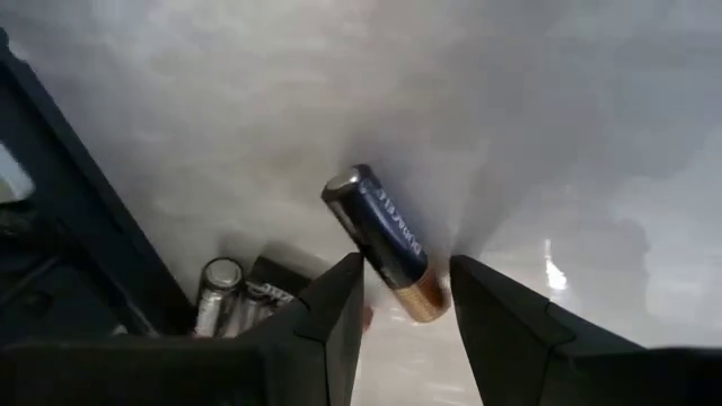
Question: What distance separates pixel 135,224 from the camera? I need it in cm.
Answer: 12.7cm

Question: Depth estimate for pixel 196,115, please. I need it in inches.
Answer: 4.0in

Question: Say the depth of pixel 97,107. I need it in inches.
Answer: 4.1in

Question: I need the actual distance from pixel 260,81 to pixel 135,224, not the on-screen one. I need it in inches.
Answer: 2.9in

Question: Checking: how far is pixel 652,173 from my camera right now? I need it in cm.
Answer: 8.7cm

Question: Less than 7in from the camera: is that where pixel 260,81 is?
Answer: Yes

